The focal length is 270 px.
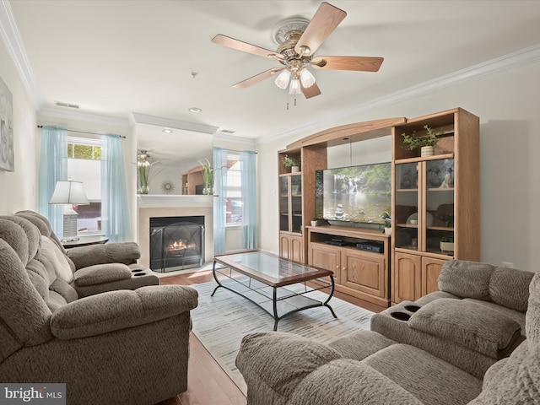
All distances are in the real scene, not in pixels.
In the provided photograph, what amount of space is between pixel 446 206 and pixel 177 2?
9.60 ft

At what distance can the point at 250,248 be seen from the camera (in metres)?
6.17

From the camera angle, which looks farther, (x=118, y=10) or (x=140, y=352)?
(x=118, y=10)

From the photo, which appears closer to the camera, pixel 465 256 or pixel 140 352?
pixel 140 352

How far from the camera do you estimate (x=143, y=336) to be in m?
1.48

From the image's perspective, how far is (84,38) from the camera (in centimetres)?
230

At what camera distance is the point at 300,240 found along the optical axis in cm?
435

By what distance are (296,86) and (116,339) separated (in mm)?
2221

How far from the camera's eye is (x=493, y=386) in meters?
0.58

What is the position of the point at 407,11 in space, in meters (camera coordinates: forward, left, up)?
(2.02, -1.01, 1.41)

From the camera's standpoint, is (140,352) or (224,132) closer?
(140,352)

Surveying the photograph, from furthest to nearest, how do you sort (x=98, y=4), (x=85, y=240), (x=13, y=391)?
(x=85, y=240), (x=98, y=4), (x=13, y=391)

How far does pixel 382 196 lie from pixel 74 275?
3.40m

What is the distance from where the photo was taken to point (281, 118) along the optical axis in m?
4.63

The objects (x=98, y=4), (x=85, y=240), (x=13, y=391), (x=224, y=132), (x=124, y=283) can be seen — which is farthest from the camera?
(x=224, y=132)

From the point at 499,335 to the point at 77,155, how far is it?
5328 millimetres

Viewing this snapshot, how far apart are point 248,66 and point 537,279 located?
2786 mm

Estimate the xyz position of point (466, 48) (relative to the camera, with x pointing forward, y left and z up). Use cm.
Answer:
(253, -181, 142)

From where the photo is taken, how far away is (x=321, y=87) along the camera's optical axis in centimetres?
333

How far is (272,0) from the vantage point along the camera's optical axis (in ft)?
6.27

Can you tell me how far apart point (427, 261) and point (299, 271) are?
1310 mm

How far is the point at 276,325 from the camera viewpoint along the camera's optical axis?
2.50 metres

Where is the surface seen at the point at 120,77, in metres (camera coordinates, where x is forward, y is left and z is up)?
(3.03, 1.65, 1.38)
